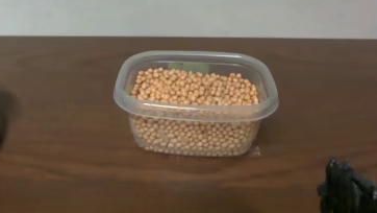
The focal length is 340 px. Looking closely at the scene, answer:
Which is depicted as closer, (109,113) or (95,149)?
(95,149)

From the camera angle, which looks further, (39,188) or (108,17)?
(108,17)

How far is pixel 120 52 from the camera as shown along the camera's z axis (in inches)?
21.92

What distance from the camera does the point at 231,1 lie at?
0.585 metres

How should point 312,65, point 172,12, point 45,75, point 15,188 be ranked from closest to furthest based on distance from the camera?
point 15,188, point 45,75, point 312,65, point 172,12

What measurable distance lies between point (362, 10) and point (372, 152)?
0.326m

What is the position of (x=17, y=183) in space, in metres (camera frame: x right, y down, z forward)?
(-0.167, 0.075, 0.315)

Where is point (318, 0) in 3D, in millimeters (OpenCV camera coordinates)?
(220, -181, 592)

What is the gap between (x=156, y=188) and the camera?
323 mm

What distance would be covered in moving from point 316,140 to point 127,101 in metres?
0.217

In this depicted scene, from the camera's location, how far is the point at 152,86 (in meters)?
0.357

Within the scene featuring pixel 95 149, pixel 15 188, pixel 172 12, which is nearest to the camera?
pixel 15 188

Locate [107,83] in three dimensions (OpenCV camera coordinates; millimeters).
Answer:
(-116, -34, 475)

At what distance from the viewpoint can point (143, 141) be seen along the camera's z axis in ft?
1.162

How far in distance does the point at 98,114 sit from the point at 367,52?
450 millimetres

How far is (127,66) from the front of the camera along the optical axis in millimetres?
365

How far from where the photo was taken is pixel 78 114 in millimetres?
410

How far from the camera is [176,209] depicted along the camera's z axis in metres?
0.306

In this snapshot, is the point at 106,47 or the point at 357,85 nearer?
the point at 357,85

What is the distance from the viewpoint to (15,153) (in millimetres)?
346

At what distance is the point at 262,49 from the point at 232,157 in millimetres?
279

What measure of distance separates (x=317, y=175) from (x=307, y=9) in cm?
35.2

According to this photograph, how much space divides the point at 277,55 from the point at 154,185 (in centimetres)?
33.9
